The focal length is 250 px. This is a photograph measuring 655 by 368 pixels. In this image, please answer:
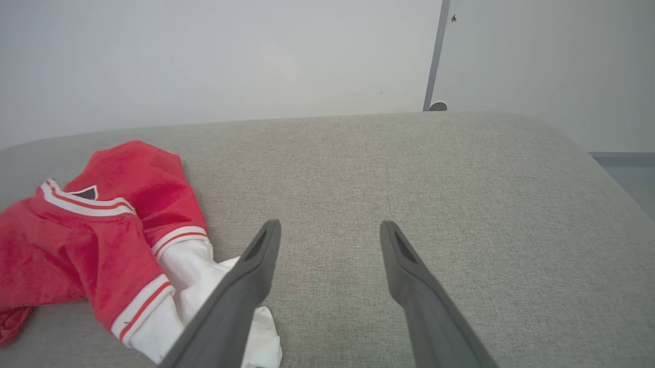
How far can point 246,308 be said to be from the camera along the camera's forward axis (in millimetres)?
76

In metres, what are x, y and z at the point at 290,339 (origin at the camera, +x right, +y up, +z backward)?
(-0.027, -0.113, -0.183)

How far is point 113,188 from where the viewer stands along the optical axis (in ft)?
0.80

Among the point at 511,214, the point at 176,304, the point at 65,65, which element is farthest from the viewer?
the point at 65,65

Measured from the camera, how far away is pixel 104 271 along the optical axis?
179mm

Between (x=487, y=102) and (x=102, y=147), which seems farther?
(x=487, y=102)

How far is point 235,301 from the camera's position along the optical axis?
73mm

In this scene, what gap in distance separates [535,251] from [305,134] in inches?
11.56

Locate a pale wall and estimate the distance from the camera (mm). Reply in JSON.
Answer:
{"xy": [204, 56], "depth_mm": 524}

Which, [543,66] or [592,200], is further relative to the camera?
[543,66]

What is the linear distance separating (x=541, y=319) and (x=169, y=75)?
0.71 m

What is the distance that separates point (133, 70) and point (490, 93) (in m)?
0.83

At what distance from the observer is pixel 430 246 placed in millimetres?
225

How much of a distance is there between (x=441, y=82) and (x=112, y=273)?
0.69 m

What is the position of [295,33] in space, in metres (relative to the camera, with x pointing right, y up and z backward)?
(-0.063, 0.296, -0.496)

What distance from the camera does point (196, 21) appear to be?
0.48m

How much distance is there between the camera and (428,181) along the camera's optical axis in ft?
0.93

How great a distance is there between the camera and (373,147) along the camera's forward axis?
331mm
